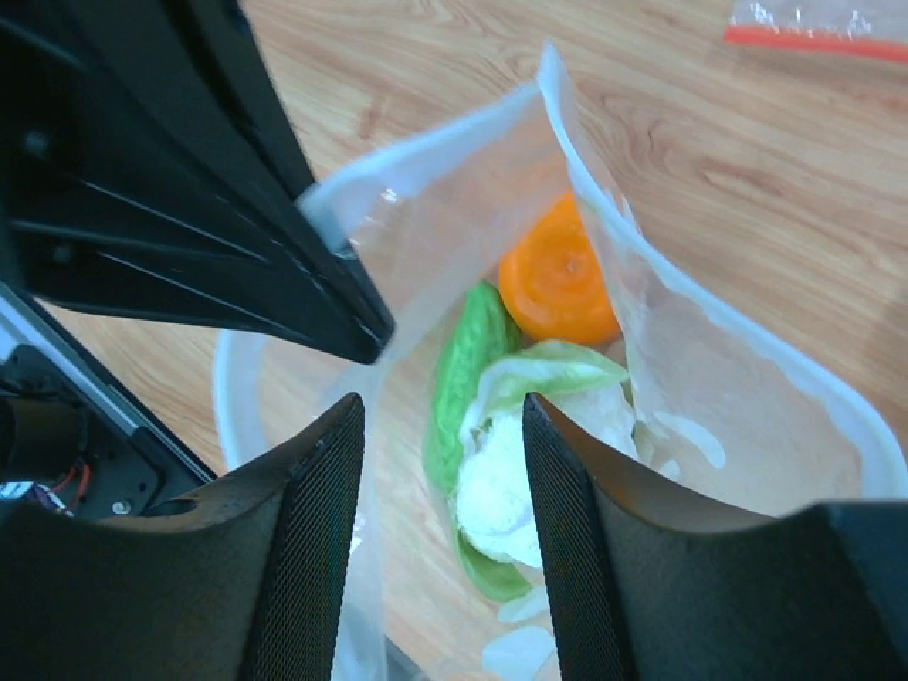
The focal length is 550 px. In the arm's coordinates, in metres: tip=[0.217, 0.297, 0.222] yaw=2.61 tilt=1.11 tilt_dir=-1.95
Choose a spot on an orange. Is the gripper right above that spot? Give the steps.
Orange: pixel (549, 277)
Where the gripper would land: (508, 432)
Error right in the picture ≈ 0.016 m
Error up in the picture ≈ 0.084 m
Picture right, in the arm's axes = (cos(yaw), sin(yaw)) = (cos(2.61), sin(2.61)) = (-0.862, 0.507)
Picture up, in the arm's axes = (-sin(yaw), cos(yaw)) = (-0.507, -0.862)
Move = error right · picture right + error up · picture up = 0.016 · (-0.862, 0.507) + 0.084 · (-0.507, -0.862) = (-0.056, -0.064) m
Goal = tip + move = (0.217, 0.297) + (-0.056, -0.064) = (0.161, 0.233) m
Length of the move = √((-0.056)² + (-0.064)²) = 0.085 m
Lined up (within 0.02 m)? 0.085 ≥ 0.02, so no
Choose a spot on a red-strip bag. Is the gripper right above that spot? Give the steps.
Red-strip bag: pixel (853, 27)
Where the gripper would land: (508, 432)
Error right in the picture ≈ 0.184 m
Error up in the picture ≈ 0.222 m
Picture right, in the arm's axes = (cos(yaw), sin(yaw)) = (cos(2.61), sin(2.61)) = (-0.862, 0.507)
Picture up, in the arm's axes = (-sin(yaw), cos(yaw)) = (-0.507, -0.862)
Move = error right · picture right + error up · picture up = 0.184 · (-0.862, 0.507) + 0.222 · (-0.507, -0.862) = (-0.271, -0.098) m
Goal = tip + move = (0.217, 0.297) + (-0.271, -0.098) = (-0.054, 0.199) m
Length of the move = √((-0.271)² + (-0.098)²) = 0.288 m
Lined up (within 0.02 m)? 0.288 ≥ 0.02, so no
